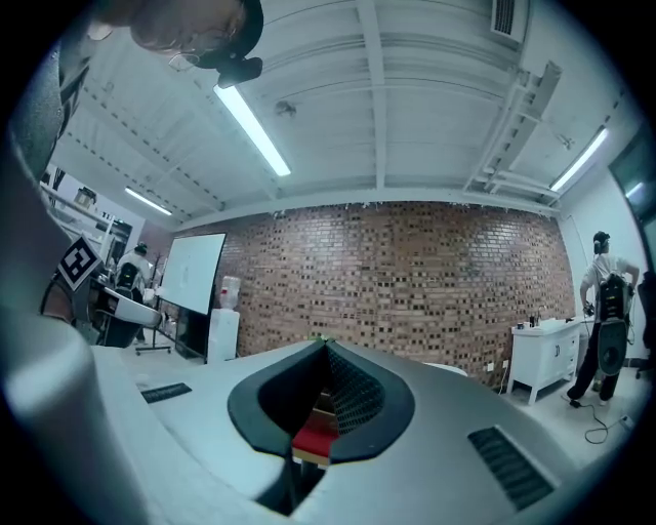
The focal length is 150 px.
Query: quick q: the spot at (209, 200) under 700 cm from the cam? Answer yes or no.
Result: yes
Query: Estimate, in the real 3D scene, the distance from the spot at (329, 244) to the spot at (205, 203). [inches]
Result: 132.9
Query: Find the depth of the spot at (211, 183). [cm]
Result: 275.5
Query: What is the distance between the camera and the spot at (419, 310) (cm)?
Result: 173.4
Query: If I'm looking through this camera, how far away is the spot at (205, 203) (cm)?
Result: 315.3
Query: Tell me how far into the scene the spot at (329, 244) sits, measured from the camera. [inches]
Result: 91.7
